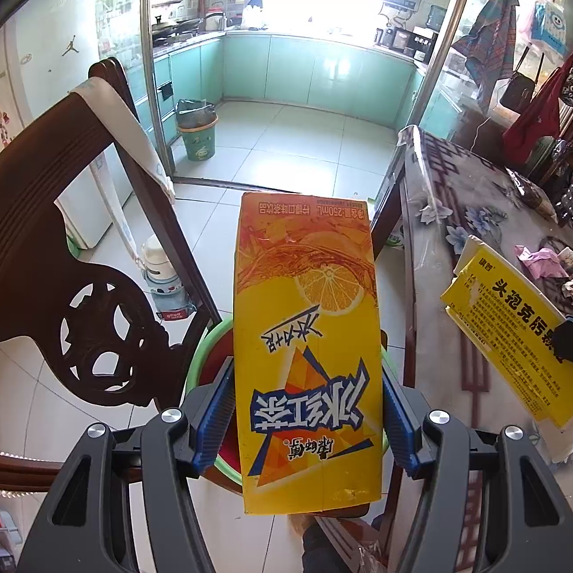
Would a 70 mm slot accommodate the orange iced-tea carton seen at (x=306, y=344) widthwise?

Yes

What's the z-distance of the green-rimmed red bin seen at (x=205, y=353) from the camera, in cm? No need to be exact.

29

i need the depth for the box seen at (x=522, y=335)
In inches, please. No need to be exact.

4

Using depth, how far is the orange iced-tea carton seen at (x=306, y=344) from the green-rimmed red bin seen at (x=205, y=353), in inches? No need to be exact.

9

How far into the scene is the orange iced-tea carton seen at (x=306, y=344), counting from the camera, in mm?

96

